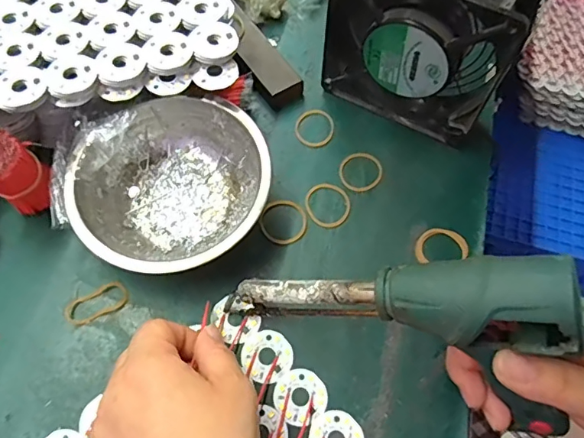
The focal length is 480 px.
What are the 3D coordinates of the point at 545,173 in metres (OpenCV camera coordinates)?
(0.488, -0.088, 0.932)

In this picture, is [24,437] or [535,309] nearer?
[535,309]

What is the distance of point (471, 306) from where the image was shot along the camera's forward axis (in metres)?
0.213

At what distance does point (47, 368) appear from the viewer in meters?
0.289

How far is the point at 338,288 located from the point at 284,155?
0.141 m

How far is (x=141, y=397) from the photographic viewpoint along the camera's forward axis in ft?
0.716

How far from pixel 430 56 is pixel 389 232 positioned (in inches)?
4.70

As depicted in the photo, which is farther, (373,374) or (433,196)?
(433,196)

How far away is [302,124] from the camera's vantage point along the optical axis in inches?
14.75

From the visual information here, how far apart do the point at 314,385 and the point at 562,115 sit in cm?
87.0

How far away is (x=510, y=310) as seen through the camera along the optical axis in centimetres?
20.5

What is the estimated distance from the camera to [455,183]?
1.169 ft

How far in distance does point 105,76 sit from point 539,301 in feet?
0.886

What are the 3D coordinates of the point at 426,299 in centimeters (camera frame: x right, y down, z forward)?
(6.2, 3.7, 22.3)

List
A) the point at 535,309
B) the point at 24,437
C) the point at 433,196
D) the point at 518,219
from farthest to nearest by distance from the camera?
the point at 518,219 > the point at 433,196 > the point at 24,437 > the point at 535,309

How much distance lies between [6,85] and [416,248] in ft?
0.924

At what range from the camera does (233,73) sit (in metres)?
0.317

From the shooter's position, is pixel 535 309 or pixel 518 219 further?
pixel 518 219

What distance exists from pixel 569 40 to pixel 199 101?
33.92 inches

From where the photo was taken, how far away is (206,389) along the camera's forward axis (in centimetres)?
22.5

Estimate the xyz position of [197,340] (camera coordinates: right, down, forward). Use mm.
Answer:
(-54, 69, 275)

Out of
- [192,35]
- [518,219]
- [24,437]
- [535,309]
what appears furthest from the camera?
[518,219]

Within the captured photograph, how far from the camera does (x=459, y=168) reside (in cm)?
36.1
